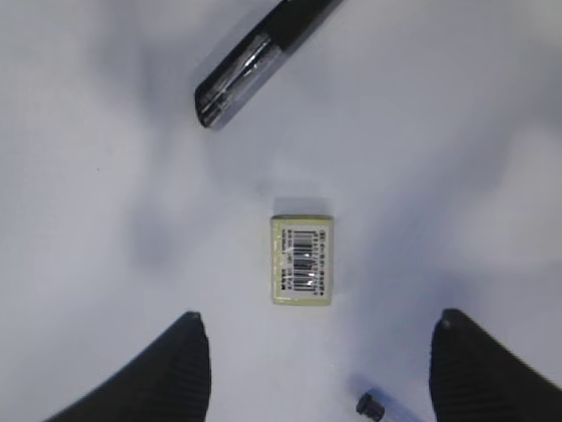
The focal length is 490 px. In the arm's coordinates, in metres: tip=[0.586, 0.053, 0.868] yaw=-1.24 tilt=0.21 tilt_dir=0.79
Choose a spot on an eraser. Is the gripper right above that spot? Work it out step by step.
Eraser: at (302, 259)
Where the gripper would land: (329, 256)
Error right in the image ~ -0.010 m
Error up in the image ~ -0.001 m
Image right, in the arm's axes = (cos(yaw), sin(yaw)) = (cos(-1.24), sin(-1.24)) = (0.325, -0.946)
Image up, in the arm's axes = (-sin(yaw), cos(yaw)) = (0.946, 0.325)
Move = error right * image right + error up * image up = -0.010 * (0.325, -0.946) + (-0.001) * (0.946, 0.325) = (-0.004, 0.009) m
Target = tip + move = (0.586, 0.053) + (-0.004, 0.009) = (0.582, 0.062) m
Distance to move = sqrt((-0.004)**2 + 0.009**2) = 0.010 m
Lined up (within 0.02 m)? 0.010 < 0.02, so yes
